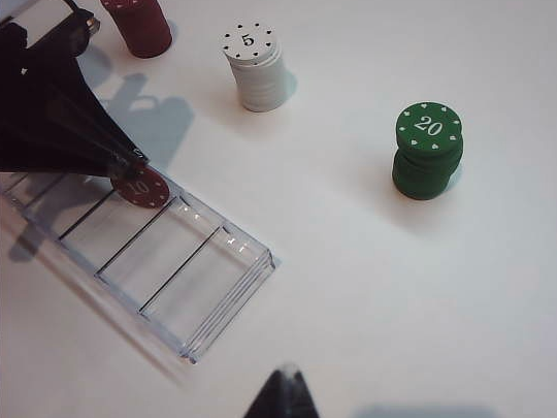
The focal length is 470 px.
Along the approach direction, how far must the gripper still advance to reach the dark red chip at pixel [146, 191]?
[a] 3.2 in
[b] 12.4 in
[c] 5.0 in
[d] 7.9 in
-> d
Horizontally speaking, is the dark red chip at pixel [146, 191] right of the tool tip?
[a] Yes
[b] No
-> b
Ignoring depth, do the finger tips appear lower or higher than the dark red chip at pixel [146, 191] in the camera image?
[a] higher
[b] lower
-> b
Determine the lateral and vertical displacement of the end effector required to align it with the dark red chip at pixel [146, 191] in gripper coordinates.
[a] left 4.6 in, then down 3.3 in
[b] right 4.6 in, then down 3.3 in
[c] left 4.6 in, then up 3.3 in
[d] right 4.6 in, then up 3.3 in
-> a
